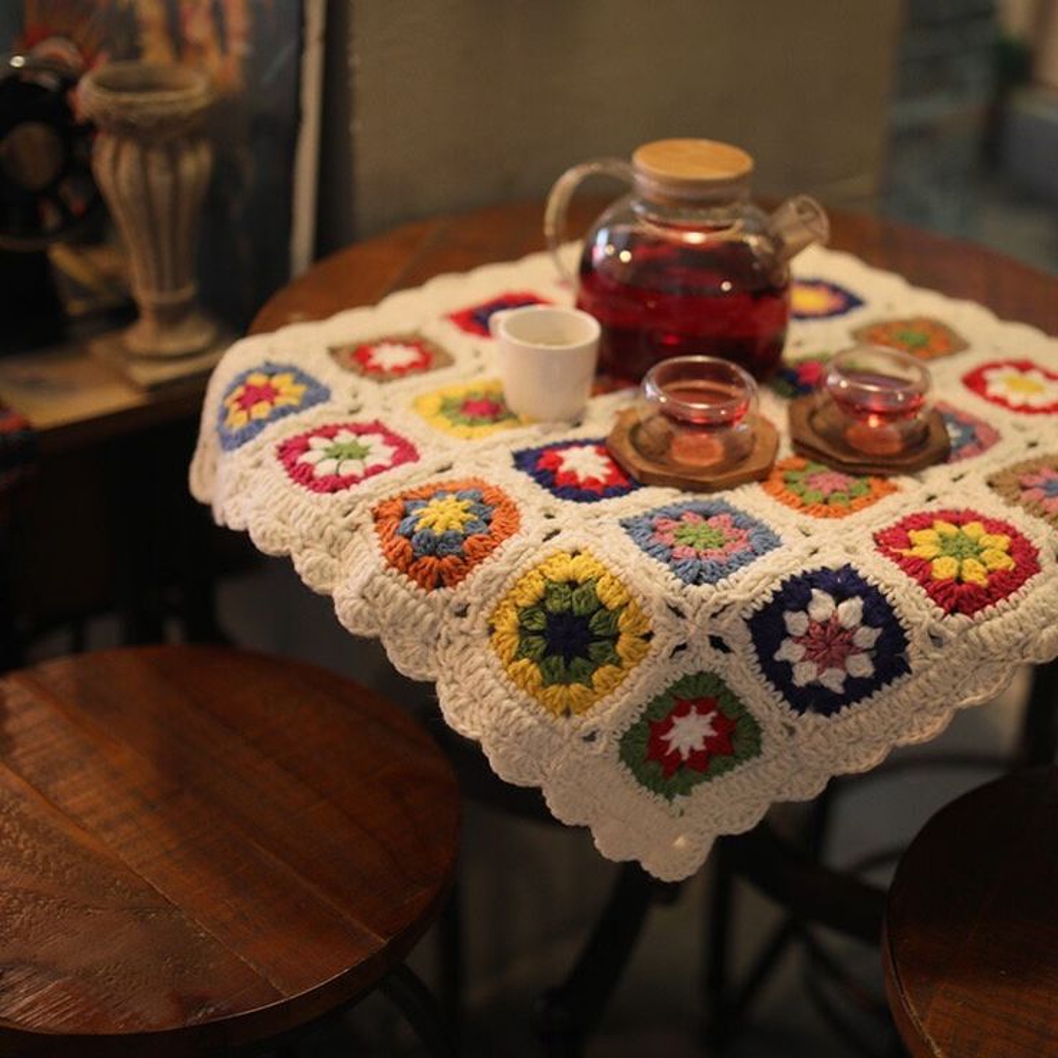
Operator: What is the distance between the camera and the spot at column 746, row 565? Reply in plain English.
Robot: 4.2 ft or so.
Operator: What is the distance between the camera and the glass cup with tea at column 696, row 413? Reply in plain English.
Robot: 4.5 ft or so.
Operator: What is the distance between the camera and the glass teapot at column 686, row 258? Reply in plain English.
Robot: 4.8 ft or so.
